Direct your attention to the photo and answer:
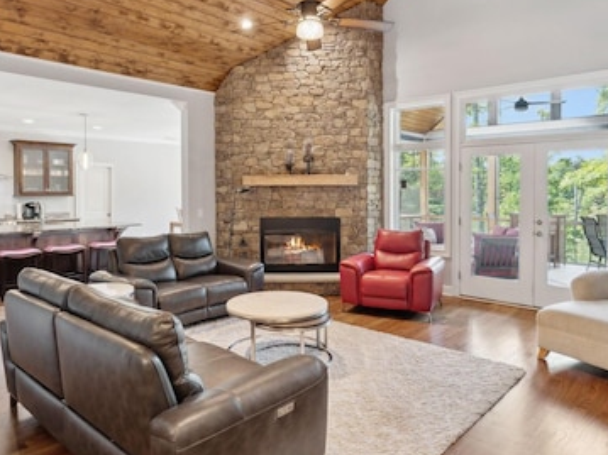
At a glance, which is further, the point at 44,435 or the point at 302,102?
the point at 302,102

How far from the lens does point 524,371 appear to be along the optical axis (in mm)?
3773

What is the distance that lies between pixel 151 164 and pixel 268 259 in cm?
651

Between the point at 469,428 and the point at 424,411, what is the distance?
0.30 metres

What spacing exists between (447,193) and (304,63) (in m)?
2.65

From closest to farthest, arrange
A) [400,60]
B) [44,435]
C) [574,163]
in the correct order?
[44,435] → [574,163] → [400,60]

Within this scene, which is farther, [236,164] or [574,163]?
[236,164]

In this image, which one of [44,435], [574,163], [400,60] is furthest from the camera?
[400,60]

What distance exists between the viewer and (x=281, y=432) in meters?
2.15

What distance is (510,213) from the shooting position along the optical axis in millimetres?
5857

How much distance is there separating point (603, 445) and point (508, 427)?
48cm

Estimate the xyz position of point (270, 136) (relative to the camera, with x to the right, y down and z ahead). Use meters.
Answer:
(-0.47, -1.30, 6.82)

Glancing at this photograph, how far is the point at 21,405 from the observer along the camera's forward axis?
10.6 ft

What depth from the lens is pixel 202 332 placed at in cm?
486

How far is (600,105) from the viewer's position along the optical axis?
5.16m

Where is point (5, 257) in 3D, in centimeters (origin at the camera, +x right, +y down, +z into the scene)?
(-388, 38, 643)

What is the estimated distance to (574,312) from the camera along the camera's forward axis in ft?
12.3

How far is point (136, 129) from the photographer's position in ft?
33.9

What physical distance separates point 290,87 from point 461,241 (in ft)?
10.2

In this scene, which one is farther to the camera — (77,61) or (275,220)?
(275,220)

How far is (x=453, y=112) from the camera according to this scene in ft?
20.1

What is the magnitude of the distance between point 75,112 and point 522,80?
6852 millimetres

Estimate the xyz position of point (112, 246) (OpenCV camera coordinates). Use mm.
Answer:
(-2956, 271, 7604)
